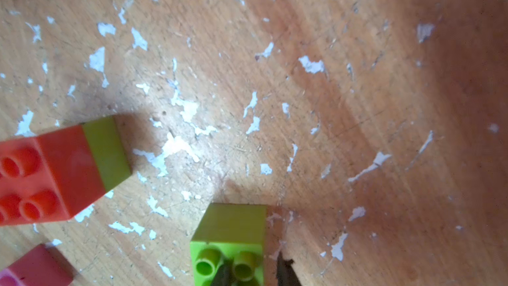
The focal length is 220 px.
How far off is the long green lego brick near (101, 131) from whoever took this picture, in centimeters? Round it.
Answer:
10
